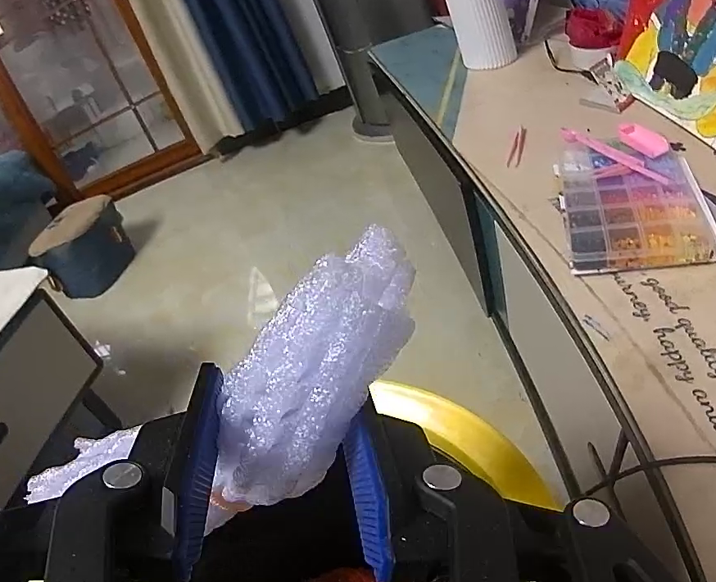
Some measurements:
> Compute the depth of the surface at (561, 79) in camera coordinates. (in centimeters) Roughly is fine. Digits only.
65
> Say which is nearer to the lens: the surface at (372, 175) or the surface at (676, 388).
surface at (676, 388)
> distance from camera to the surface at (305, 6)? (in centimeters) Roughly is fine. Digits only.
171
